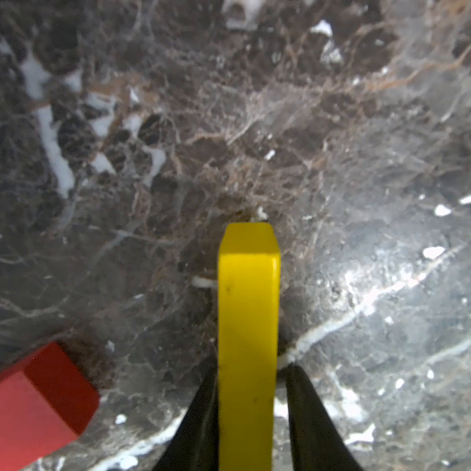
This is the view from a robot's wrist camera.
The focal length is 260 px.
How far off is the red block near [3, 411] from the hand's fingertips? 8.2 cm
